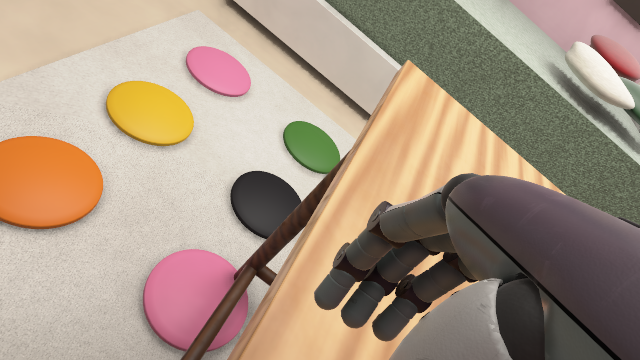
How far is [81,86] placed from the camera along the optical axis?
4.096ft

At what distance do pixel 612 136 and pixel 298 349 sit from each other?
2125 millimetres

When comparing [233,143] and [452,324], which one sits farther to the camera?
[233,143]

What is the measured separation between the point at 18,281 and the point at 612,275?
106.9 centimetres

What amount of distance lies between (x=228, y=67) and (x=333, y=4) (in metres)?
0.620

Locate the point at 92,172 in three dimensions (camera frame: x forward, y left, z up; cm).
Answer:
(107.0, 59.2, 2.0)

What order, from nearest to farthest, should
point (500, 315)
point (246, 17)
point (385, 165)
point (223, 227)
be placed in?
point (500, 315) < point (385, 165) < point (223, 227) < point (246, 17)

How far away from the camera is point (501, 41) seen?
5.802ft

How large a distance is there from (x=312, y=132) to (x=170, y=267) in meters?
0.872

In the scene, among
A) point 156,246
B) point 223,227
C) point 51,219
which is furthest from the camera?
point 223,227

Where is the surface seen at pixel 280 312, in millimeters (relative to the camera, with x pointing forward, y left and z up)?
(278, 27, -90)

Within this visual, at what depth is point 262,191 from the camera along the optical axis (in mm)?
1360

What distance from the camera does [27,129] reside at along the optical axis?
3.522 feet

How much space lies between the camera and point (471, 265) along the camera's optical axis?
0.102 m

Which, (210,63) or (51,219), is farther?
(210,63)

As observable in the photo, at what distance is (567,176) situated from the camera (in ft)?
6.476

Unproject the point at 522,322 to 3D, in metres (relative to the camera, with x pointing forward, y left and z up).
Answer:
(0.073, -0.036, -0.025)

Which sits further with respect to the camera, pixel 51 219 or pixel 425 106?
pixel 51 219

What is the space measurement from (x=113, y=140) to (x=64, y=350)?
59.1 centimetres

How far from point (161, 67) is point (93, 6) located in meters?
0.348

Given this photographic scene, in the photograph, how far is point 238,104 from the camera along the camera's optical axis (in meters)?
1.608

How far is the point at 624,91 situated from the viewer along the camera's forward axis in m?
1.797

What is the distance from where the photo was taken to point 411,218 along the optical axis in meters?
0.150
